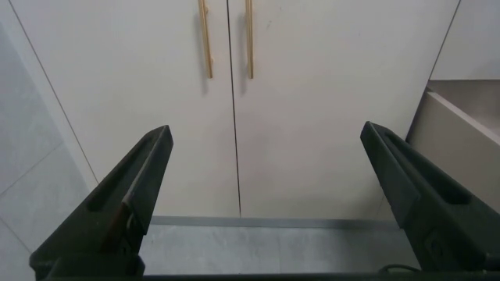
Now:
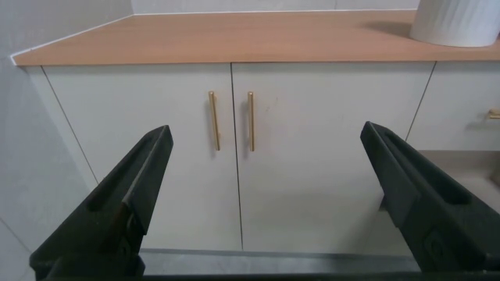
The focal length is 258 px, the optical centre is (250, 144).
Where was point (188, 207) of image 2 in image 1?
[178, 159]
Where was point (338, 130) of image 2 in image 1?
[352, 53]
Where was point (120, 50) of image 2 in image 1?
out of view
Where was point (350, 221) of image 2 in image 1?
[362, 177]
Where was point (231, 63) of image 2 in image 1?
out of view
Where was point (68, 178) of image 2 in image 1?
[37, 117]
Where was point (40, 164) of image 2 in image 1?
out of view
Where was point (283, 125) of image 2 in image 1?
[288, 46]
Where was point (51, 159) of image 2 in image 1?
[15, 89]
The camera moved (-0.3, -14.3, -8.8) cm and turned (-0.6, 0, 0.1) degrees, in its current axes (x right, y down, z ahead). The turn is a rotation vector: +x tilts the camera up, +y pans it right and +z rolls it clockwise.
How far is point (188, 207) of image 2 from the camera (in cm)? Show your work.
Same point in image 1: (178, 159)
Lens distortion: small
Corrected for the turn = (178, 159) rotated by (0.6, 0, -0.1) degrees = (178, 156)
Shift in y = 156 − 207 = -51 px
Pixels from centre = 156 − 144 = 12 px
Depth = (focal length × move down − pixels from centre × move ahead) ÷ shift = (258 × (-14.3) − 12 × (-8.8)) ÷ (-51) = (-3689.4 − (-105.6)) ÷ (-51) = -3583.8 ÷ (-51) = 70.3 cm
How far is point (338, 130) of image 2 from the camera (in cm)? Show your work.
Same point in image 1: (352, 53)
Lens distortion: small
Corrected for the turn = (352, 53) rotated by (0.6, 0, -0.1) degrees = (352, 50)
Shift in y = 50 − 130 = -80 px
Pixels from centre = 50 − 144 = -94 px
Depth = (focal length × move down − pixels from centre × move ahead) ÷ shift = (258 × (-14.3) − (-94) × (-8.8)) ÷ (-80) = (-3689.4 − 827.2) ÷ (-80) = -4516.6 ÷ (-80) = 56.5 cm
